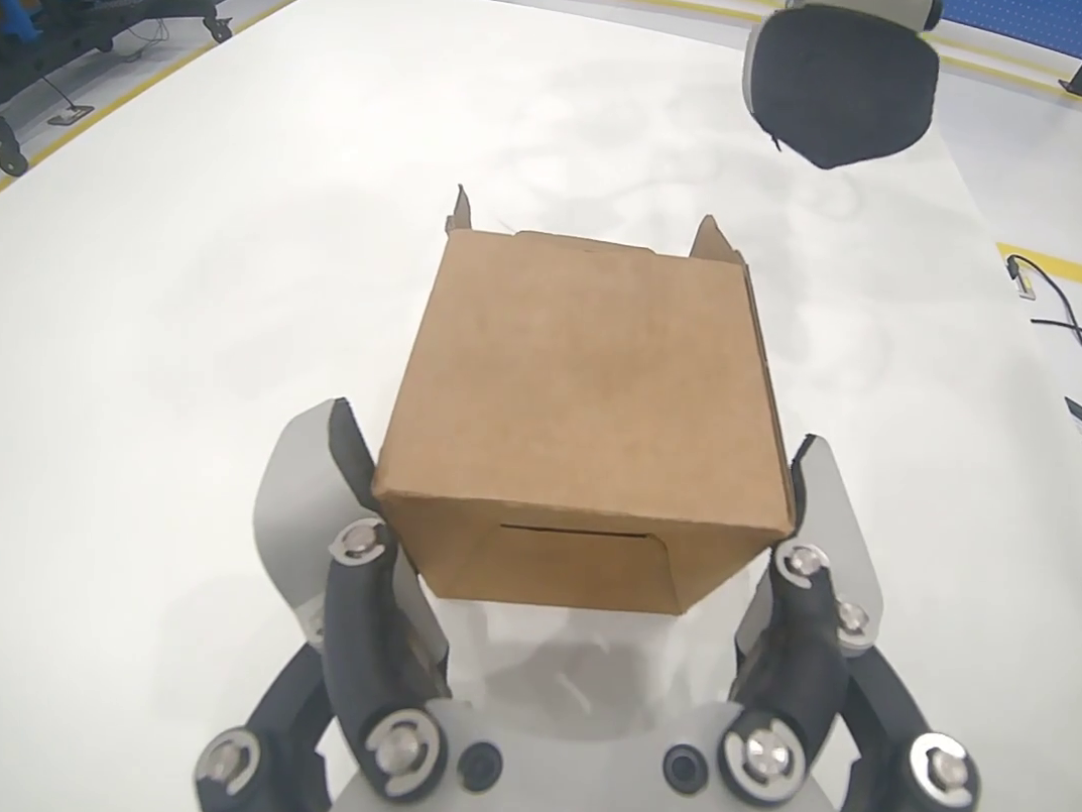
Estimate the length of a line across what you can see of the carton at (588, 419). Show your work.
Real size ~ 8.3 cm
Endpoints: (388, 427), (777, 413)
Size in pixels = sqrt((777 - 388)**2 + (427 - 413)**2) = 389 px
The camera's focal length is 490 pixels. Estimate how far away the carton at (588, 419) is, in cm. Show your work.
Depth = focal length * real size / size in pixels = 490 * 8.3 / 389 = 10.5 cm
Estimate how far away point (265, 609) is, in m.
0.147
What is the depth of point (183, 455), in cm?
17.1
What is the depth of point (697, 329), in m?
0.118
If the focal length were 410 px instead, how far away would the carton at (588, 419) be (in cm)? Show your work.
Depth = focal length * real size / size in pixels = 410 * 8.3 / 389 = 8.7 cm
